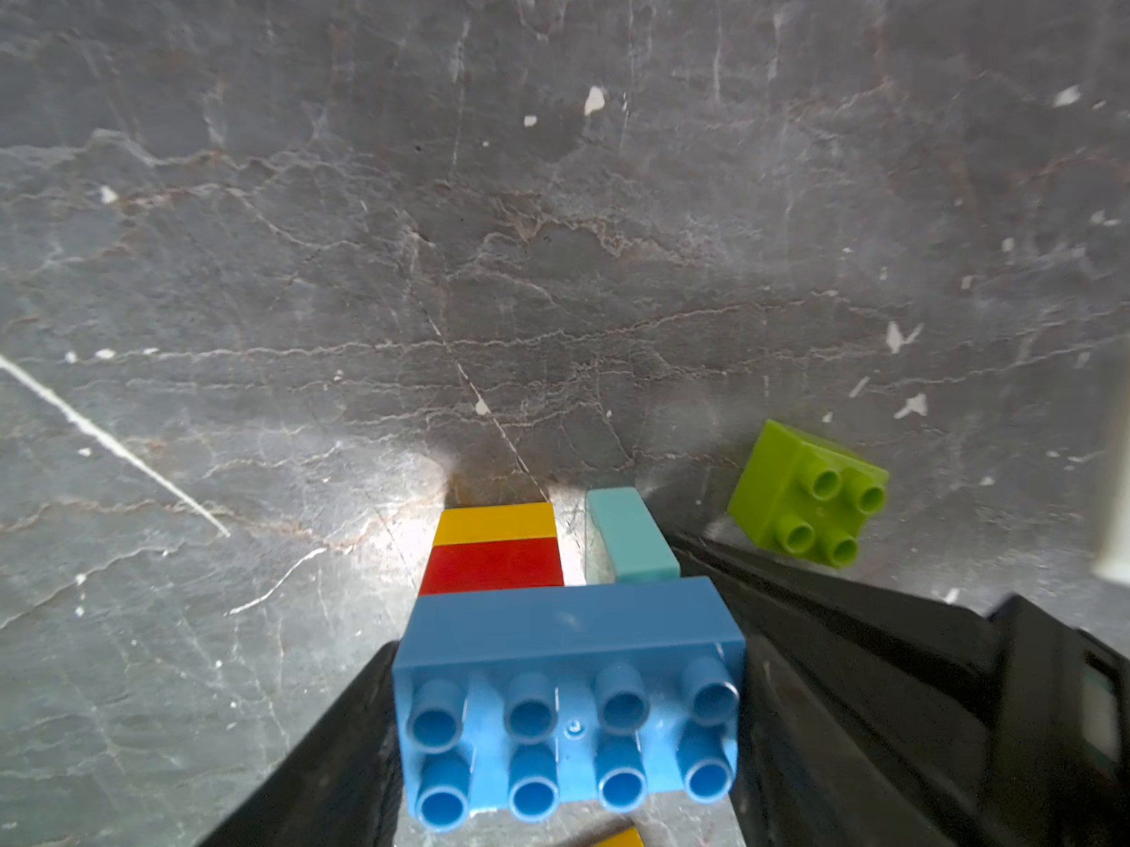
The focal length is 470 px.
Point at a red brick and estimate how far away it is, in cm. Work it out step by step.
Location: (494, 566)
Endpoints: (425, 570), (560, 561)
Size in the image = √((560 - 425)² + (570 - 561)²) = 135 px
Actual size ≈ 3.0 cm
Distance = focal length × actual size / size in the image = 470 × 3.0 / 135 = 10.4 cm
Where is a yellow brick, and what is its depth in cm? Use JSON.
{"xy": [494, 521], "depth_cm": 12.6}
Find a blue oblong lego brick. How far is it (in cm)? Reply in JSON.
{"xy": [568, 660], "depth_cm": 7.8}
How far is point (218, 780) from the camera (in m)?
0.150
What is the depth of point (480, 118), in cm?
11.2
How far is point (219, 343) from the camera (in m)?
0.116
